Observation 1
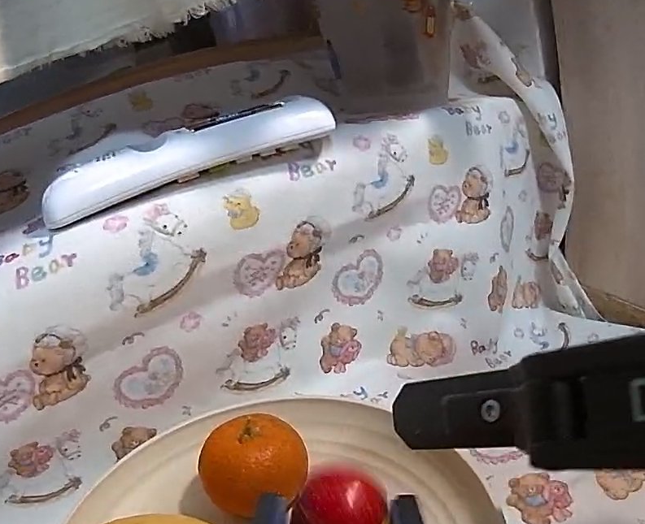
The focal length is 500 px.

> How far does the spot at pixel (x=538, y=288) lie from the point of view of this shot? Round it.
40 cm.
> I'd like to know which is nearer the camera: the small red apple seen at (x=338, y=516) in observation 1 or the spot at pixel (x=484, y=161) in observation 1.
The small red apple seen at (x=338, y=516) in observation 1.
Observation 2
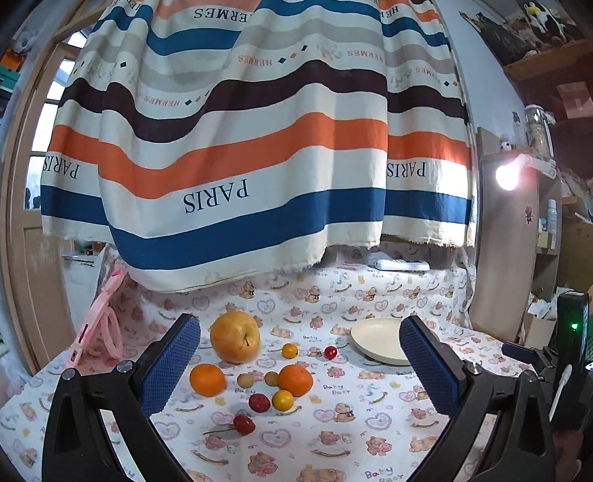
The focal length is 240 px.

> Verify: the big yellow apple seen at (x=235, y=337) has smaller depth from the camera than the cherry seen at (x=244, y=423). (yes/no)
No.
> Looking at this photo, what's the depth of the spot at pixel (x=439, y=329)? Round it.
54 cm.
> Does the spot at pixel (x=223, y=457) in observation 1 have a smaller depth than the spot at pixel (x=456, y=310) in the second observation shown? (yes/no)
Yes.
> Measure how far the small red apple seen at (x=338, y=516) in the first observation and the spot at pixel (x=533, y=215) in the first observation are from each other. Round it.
33 cm.
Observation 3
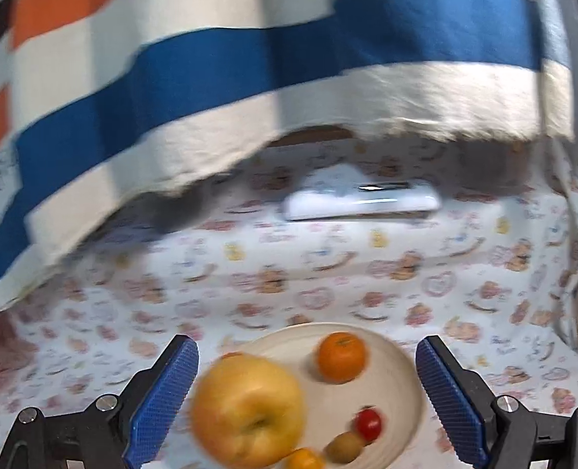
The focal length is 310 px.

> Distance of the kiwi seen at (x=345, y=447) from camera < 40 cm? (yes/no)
Yes.
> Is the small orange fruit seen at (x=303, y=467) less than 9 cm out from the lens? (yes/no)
No.
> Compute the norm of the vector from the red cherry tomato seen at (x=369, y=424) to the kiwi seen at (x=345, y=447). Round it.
3 cm.
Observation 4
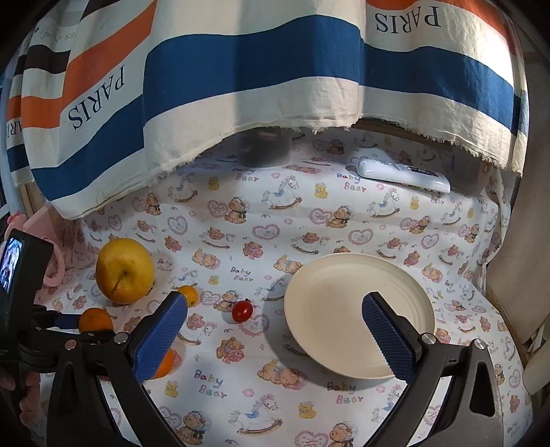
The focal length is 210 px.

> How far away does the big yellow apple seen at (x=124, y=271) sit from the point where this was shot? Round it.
21 cm.
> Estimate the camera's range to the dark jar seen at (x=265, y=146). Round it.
25 cm.
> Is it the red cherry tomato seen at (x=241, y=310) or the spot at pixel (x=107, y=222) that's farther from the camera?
The spot at pixel (x=107, y=222).
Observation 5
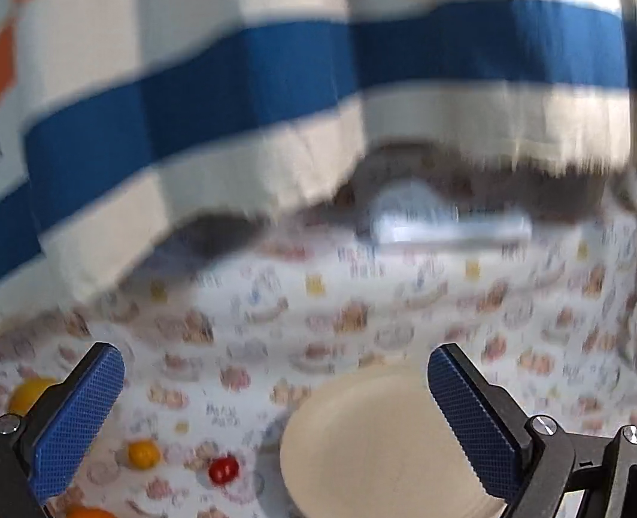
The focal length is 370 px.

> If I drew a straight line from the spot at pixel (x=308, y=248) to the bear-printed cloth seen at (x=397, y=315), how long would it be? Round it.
10 cm.
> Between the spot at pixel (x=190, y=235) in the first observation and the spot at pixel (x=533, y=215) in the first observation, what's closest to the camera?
The spot at pixel (x=190, y=235) in the first observation.
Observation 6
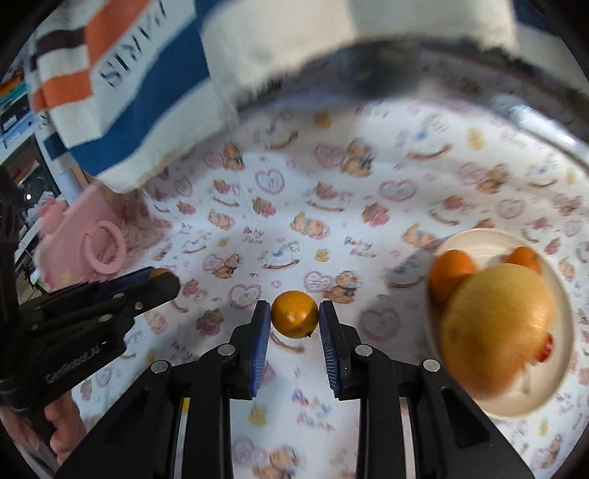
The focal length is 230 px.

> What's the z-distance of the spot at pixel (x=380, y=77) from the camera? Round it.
15 cm.
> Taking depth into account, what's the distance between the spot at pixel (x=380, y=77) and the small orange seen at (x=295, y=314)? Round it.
20 cm.
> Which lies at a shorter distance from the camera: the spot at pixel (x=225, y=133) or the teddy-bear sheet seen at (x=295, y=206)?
The spot at pixel (x=225, y=133).
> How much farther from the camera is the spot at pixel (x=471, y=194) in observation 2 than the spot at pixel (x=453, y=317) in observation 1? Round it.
13 cm.
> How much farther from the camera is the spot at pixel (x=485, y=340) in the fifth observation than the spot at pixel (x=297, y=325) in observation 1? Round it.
6 cm.
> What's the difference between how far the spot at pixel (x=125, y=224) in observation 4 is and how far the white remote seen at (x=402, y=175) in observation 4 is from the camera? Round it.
6 cm.
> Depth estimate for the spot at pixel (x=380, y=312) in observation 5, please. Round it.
30 cm.
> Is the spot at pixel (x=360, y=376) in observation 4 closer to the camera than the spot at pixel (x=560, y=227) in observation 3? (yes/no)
Yes.
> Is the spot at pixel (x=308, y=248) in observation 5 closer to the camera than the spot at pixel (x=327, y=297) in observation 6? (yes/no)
No.
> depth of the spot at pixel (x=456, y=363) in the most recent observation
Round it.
9 cm.
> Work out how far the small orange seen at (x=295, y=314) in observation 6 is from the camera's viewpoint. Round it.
12 cm.
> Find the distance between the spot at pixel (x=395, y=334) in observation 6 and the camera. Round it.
16 cm.
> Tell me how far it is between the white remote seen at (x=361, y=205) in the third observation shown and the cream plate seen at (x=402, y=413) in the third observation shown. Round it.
18 cm.
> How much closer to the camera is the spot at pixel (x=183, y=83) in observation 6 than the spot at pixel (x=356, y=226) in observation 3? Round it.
14 cm.
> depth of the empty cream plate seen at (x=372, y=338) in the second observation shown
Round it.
45 cm.
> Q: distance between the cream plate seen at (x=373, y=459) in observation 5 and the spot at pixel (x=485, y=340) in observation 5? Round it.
16 cm.
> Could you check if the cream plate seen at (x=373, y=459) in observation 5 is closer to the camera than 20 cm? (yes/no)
No.
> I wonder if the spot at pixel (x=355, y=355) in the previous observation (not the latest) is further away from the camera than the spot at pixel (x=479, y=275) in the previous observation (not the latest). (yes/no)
Yes.
